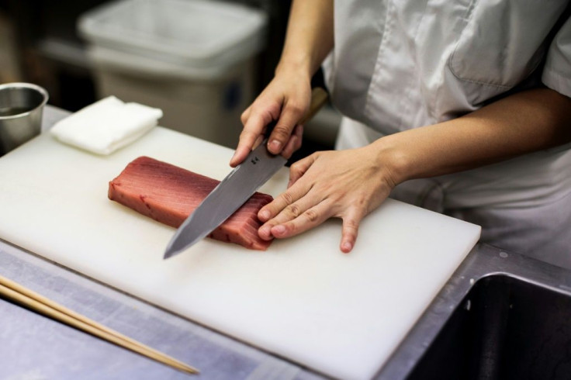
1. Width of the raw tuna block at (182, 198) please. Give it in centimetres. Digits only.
7
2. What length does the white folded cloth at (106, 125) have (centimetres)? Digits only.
15
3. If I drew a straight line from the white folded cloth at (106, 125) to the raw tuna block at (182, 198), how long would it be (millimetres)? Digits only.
208
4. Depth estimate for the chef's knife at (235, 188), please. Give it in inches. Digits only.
47
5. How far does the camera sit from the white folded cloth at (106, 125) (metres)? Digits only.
1.32
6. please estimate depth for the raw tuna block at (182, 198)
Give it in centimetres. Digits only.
118
